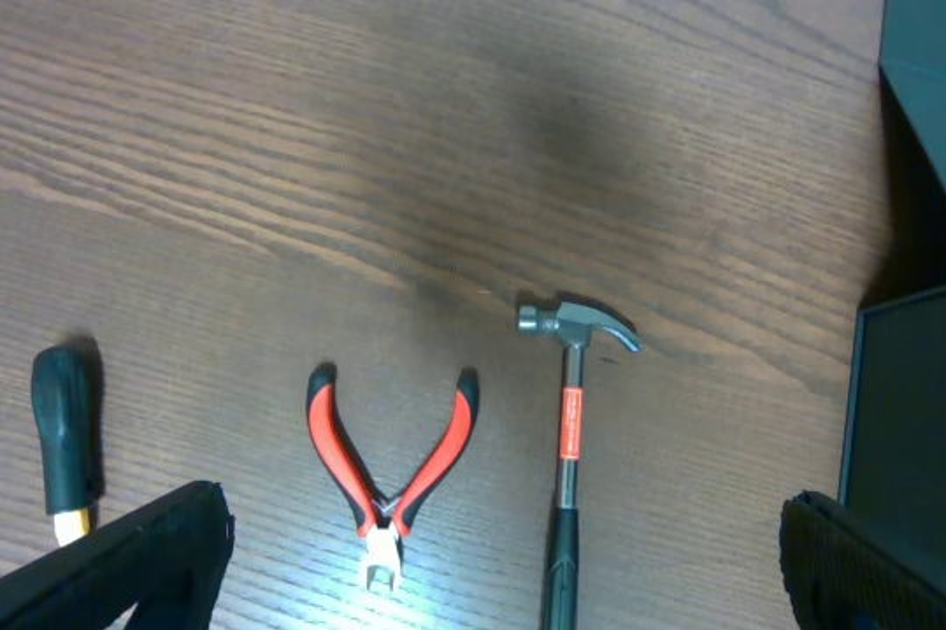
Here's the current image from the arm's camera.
<question>How far is it, along the gripper's heading, from the fingertips to the dark green-handled screwdriver located at (62, 385)?
[1] 0.069 m
[2] 0.150 m
[3] 0.032 m</question>
<answer>[2] 0.150 m</answer>
<question>Given the gripper's current pointing direction, how far ahead of the fingertips is the red-handled pliers?
[1] 0.134 m
[2] 0.267 m</question>
<answer>[1] 0.134 m</answer>
<question>From the tips of the fingers, how far forward along the approach axis is the black-and-red handle located at (457, 437)?
[1] 0.081 m
[2] 0.156 m</question>
<answer>[2] 0.156 m</answer>
<question>gripper has to go left to reach the dark green-handled screwdriver located at (62, 385)?
[1] No
[2] Yes</question>
<answer>[2] Yes</answer>
